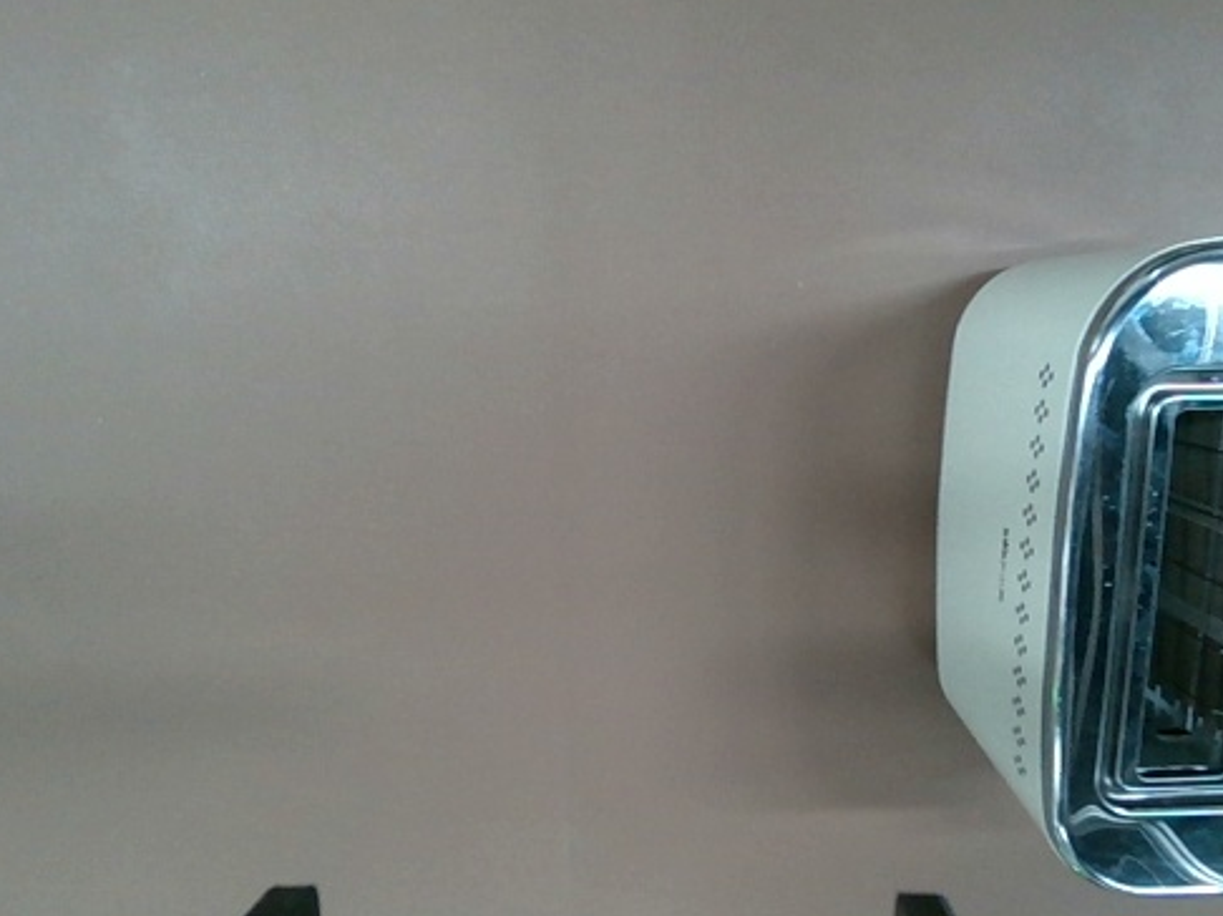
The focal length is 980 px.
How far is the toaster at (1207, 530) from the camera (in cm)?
36.2
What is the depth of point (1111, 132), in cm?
47.5
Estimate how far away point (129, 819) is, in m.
0.554
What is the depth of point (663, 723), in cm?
54.6
